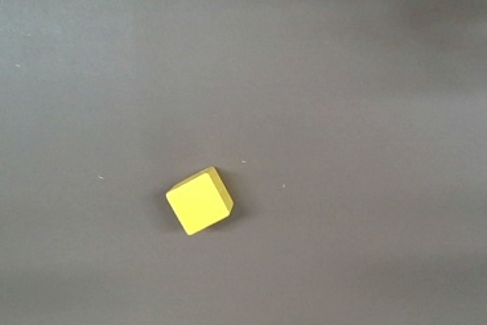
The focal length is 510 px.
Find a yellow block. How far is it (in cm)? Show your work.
Pixel: (201, 201)
Edge pixels: (189, 178), (212, 225)
Apparent size = √((212 - 189)² + (225 - 178)²) = 52 px
Physical size ≈ 5.3 cm
Depth = focal length · physical size / apparent size = 510 · 5.3 / 52 = 52.0 cm
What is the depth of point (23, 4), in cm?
52.4
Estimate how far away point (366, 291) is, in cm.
58.1
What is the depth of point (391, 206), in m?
0.563
